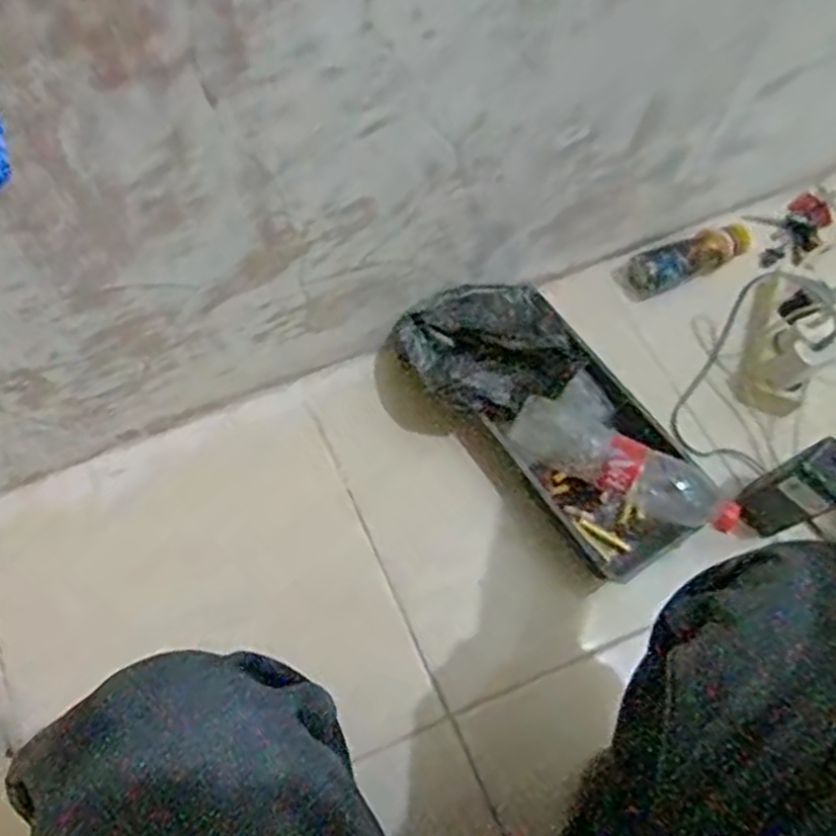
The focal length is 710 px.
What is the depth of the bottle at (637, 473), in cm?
74.2
